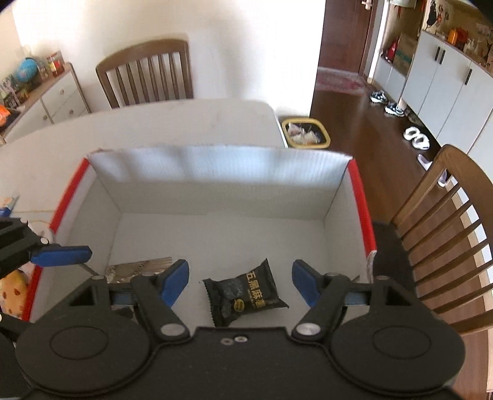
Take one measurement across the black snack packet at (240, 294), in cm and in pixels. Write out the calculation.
Real span ≈ 6.4 cm
Edge pixels: (209, 305), (275, 283)
Span in pixels = √((275 − 209)² + (305 − 283)²) = 70 px
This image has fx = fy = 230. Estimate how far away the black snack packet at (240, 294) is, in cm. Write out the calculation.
Distance from the camera = focal length × real span / span in pixels = 230 × 6.4 / 70 = 21.0 cm
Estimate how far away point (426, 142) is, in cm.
139.0
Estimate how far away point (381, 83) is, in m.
1.917
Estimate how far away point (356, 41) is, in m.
1.869
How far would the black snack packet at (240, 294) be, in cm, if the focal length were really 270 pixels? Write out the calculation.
Distance from the camera = focal length × real span / span in pixels = 270 × 6.4 / 70 = 24.7 cm
